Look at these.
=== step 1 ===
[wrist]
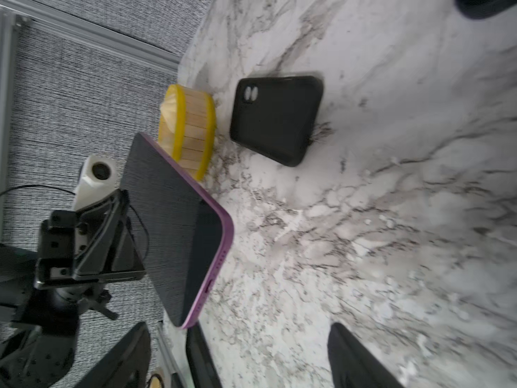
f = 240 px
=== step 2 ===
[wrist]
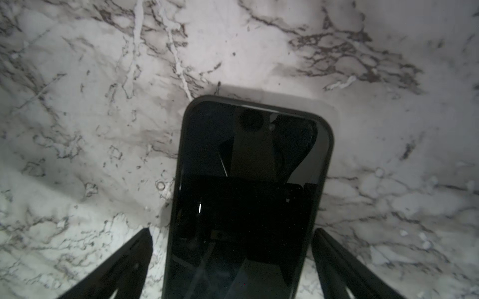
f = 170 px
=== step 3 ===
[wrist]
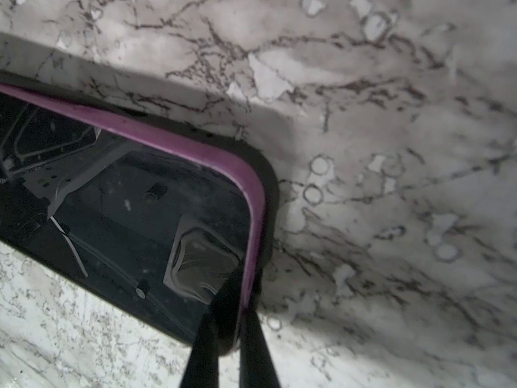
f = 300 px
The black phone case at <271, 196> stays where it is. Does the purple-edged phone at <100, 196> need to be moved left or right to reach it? Right.
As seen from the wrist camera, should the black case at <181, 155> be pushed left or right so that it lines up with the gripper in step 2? Right.
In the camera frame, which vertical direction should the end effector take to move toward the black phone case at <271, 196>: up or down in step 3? Up.
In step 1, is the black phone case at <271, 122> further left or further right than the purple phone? Right.
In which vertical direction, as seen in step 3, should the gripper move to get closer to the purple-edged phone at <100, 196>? Up.
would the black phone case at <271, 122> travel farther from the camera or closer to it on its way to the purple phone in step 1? Closer.
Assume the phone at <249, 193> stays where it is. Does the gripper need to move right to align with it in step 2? Yes.
